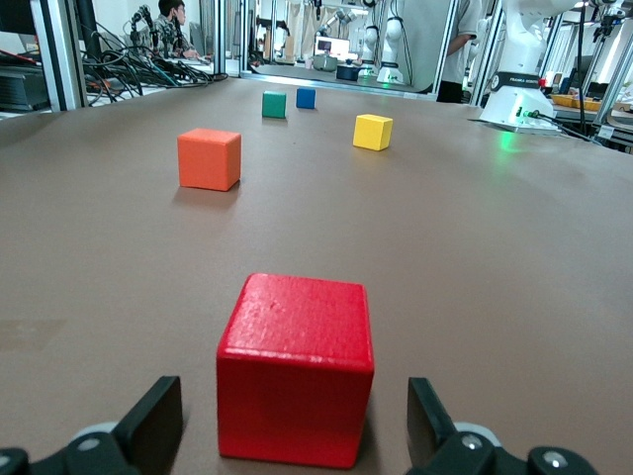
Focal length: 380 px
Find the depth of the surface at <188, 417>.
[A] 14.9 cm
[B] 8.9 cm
A
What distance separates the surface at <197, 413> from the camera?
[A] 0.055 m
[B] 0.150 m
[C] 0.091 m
B
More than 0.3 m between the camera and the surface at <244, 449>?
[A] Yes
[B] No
B
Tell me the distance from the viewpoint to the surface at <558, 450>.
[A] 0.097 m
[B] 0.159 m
A
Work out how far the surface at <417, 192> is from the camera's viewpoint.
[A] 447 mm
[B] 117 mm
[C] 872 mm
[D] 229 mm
A
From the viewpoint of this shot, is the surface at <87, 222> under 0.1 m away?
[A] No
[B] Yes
A
